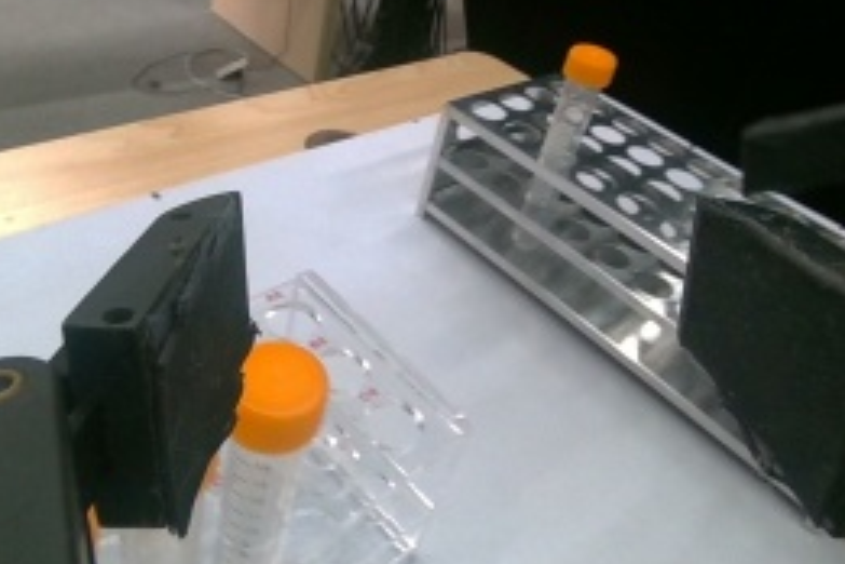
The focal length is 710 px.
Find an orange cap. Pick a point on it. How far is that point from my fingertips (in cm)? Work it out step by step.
Where the fingertips would meet: pixel (454, 280), depth ≈ 11.4 cm
Orange cap: pixel (283, 403), depth ≈ 13.7 cm
Ahead = object depth − fingertip depth = 13.7 − 11.4 = 2.3 cm
Right of the fingertips ≈ -3.1 cm
Down from the fingertips ≈ 2.6 cm
Total distance = √(ahead² + right² + down²) = √(2.3² + (-3.1)² + 2.6²) = 4.7 cm
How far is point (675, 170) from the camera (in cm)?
35.4
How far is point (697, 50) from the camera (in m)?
1.15
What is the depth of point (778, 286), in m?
0.08
